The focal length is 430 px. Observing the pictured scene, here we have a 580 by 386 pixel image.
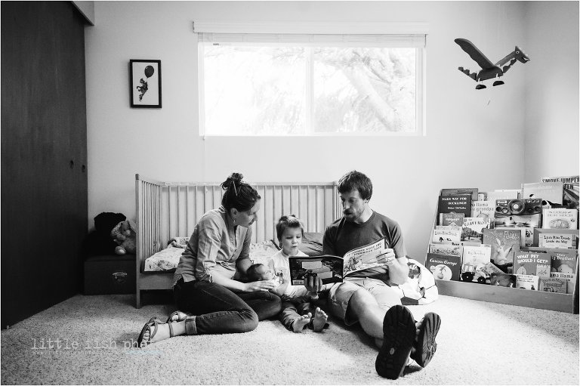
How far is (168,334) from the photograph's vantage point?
1.74m

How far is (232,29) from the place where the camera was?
128 inches

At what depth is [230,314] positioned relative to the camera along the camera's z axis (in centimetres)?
182

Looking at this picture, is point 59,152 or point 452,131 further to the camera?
point 452,131

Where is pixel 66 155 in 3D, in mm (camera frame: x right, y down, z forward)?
(-1428, -242, 2746)

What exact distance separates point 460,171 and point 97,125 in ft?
9.21

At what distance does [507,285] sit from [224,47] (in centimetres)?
258

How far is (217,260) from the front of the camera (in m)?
1.97

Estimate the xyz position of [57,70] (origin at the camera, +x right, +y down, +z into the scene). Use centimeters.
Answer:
(-143, -75, 264)

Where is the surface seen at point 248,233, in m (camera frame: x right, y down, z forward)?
(-0.20, 0.20, 2.12)

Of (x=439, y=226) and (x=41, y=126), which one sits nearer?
(x=41, y=126)

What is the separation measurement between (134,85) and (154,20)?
52cm

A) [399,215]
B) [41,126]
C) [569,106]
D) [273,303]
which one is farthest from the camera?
[399,215]

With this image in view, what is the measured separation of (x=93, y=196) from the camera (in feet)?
10.4

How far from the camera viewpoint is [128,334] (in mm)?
1860

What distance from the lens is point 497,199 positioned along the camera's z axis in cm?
271

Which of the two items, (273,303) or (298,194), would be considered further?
(298,194)

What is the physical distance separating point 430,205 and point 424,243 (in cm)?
30

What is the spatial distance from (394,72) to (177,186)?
1.93 m

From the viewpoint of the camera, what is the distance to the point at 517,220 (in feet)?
8.46

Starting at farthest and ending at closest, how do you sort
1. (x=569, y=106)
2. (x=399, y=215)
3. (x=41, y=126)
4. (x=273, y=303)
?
(x=399, y=215) > (x=569, y=106) > (x=41, y=126) > (x=273, y=303)

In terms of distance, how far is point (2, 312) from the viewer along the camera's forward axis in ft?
6.40

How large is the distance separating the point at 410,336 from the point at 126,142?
263 cm
